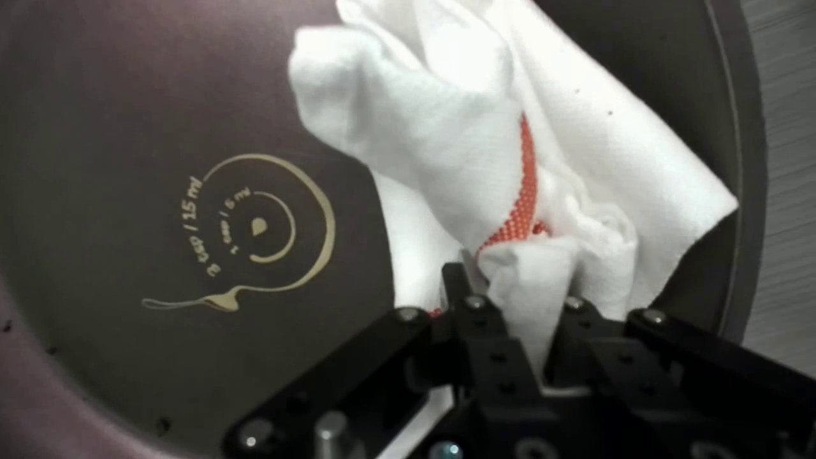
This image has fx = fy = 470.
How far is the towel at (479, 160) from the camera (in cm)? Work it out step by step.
Actual size ≈ 9.2 cm
Edge pixels: (393, 255), (580, 49)
Apparent size = √((580 - 393)² + (255 - 49)²) = 278 px
Distance = focal length · actual size / apparent size = 470 · 9.2 / 278 = 15.6 cm
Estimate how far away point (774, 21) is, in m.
0.16
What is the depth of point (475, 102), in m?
0.14
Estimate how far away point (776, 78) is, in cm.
16.0
